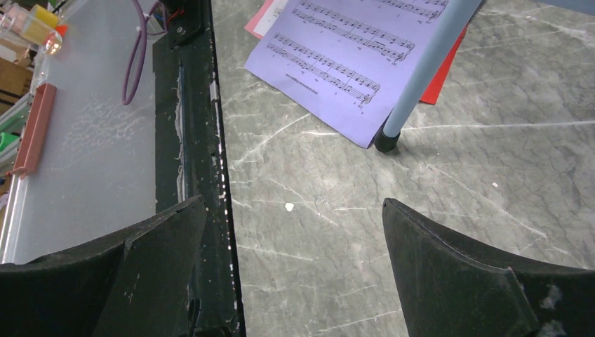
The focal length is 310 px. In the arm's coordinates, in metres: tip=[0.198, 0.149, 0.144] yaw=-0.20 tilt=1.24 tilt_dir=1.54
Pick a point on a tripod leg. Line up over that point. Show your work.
Tripod leg: at (422, 69)
Going straight down, the gripper lands at: (370, 234)
Offset right in the image ≈ 0.065 m
Offset up in the image ≈ 0.086 m
Image right, in the arm's axes = (cos(yaw), sin(yaw)) = (cos(-0.20), sin(-0.20)) = (0.980, -0.199)
Image up, in the arm's axes = (-sin(yaw), cos(yaw)) = (0.199, 0.980)
Move = offset right × image right + offset up × image up = 0.065 × (0.980, -0.199) + 0.086 × (0.199, 0.980) = (0.081, 0.071) m
Target = tip + move = (0.198, 0.149) + (0.081, 0.071) = (0.279, 0.220) m
Length of the move = √(0.081² + 0.071²) = 0.108 m
Lined up before moving (within 0.02 m)? 0.108 ≥ 0.02, so no
